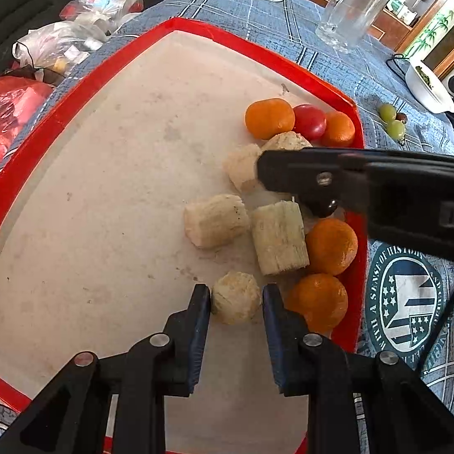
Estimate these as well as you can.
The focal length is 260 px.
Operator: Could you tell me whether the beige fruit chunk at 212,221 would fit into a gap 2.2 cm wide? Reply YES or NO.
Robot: NO
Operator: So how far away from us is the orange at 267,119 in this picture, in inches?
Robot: 6.3 in
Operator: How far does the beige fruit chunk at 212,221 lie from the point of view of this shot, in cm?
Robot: 12.4 cm
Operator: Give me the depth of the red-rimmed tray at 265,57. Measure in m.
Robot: 0.202 m
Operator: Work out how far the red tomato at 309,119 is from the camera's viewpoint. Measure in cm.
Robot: 17.6 cm
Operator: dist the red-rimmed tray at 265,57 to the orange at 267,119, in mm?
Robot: 96 mm
